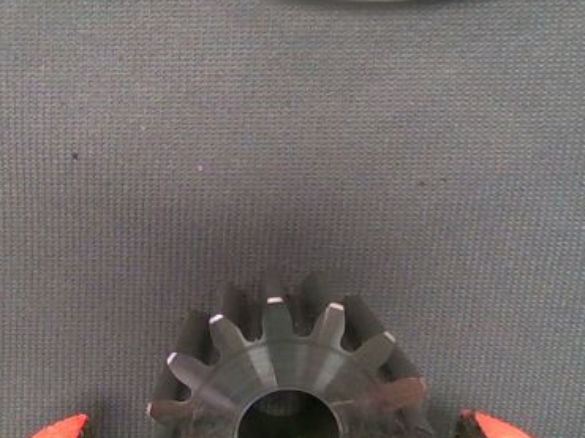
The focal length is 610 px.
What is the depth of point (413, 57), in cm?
10.1
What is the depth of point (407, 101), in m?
0.10
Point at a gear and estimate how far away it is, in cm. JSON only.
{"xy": [288, 402], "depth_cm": 10.2}
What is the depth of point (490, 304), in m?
0.11
